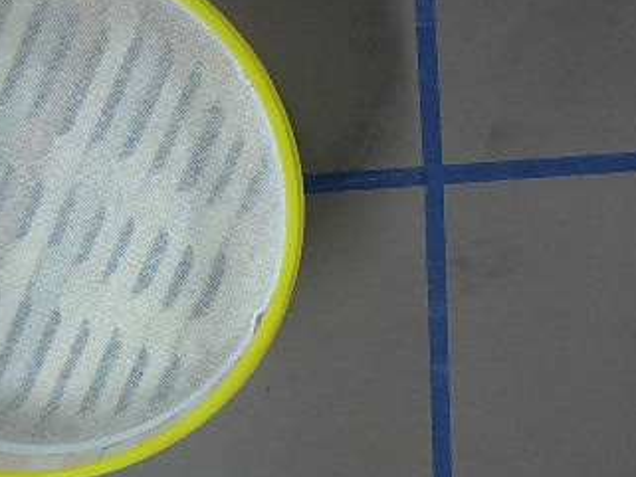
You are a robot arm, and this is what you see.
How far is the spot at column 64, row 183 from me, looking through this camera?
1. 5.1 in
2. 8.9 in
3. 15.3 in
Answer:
3
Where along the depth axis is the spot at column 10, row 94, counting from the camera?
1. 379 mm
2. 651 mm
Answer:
1
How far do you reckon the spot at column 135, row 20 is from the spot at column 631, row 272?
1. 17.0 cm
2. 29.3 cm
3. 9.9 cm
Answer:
2
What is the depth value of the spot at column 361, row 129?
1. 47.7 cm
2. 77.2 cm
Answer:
1
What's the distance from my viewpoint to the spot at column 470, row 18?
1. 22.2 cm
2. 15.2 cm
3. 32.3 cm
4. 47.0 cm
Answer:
4
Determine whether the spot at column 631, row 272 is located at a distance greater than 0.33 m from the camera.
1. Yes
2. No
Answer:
1
